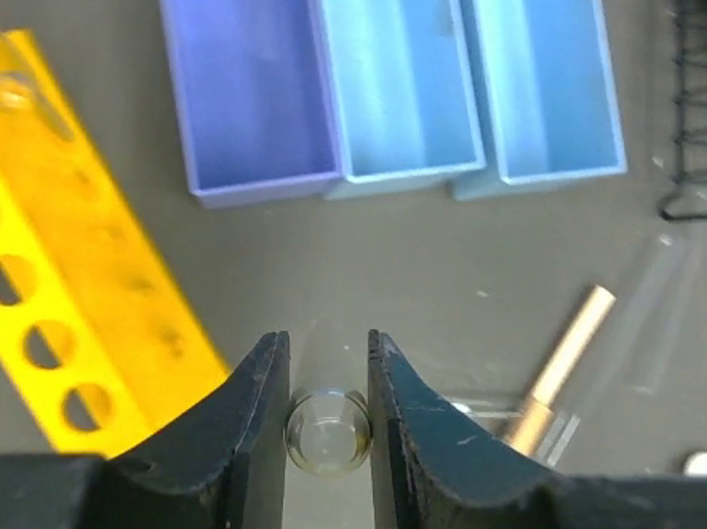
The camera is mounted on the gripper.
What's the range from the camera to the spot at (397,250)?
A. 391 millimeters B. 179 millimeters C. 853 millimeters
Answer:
A
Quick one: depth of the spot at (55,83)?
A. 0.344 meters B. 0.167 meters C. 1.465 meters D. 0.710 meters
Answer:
A
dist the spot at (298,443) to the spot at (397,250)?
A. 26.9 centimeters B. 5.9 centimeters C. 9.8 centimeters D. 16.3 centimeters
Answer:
A
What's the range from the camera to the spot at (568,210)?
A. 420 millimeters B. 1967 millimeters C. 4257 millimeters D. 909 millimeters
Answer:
A
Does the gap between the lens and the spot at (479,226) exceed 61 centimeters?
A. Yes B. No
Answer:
B
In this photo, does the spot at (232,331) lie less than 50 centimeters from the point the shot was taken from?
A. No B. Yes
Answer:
B
